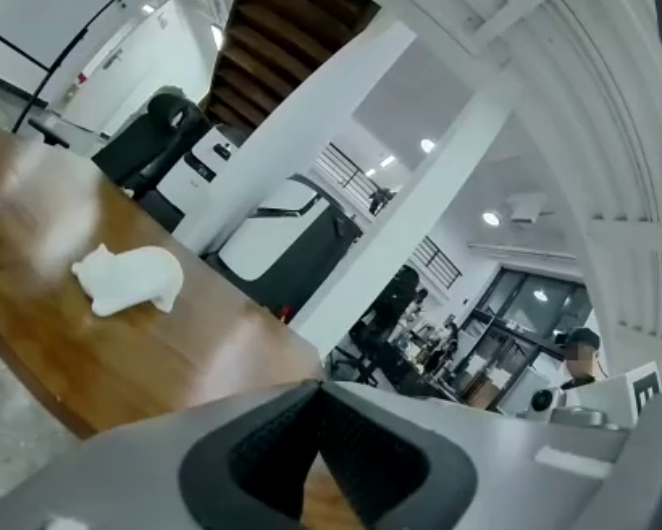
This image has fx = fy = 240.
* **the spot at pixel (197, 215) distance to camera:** 123.5 centimetres.
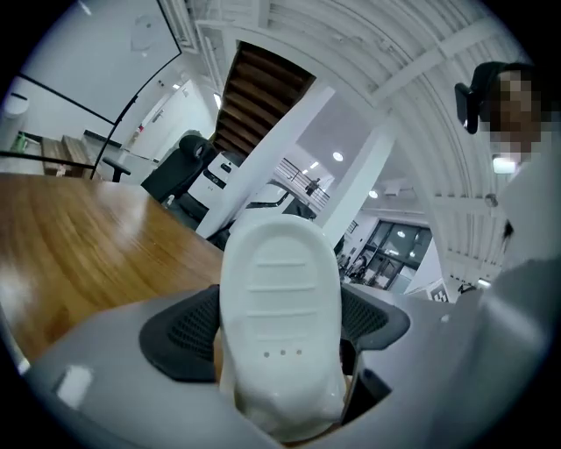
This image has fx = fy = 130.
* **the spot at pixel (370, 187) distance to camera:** 108.5 centimetres.
